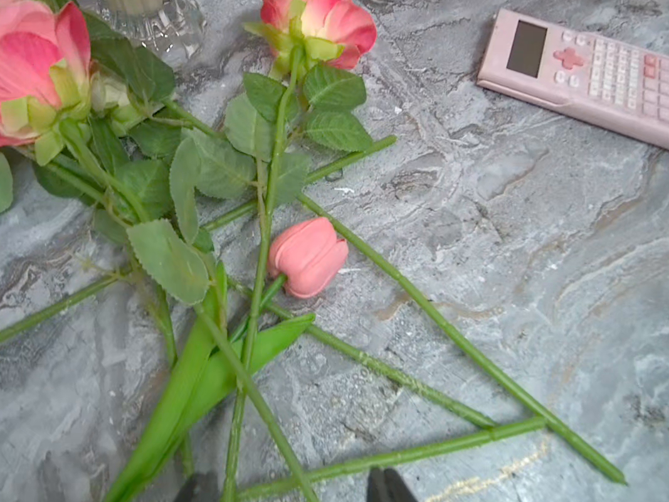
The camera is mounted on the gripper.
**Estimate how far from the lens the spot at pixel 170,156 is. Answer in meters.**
0.252 metres

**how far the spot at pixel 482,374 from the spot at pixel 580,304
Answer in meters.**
0.076 metres

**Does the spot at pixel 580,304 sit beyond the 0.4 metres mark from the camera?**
nope

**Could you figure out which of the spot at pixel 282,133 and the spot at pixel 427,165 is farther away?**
the spot at pixel 427,165

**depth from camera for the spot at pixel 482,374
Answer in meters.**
0.235 metres

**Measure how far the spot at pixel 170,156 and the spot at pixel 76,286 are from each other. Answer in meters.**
0.090 metres

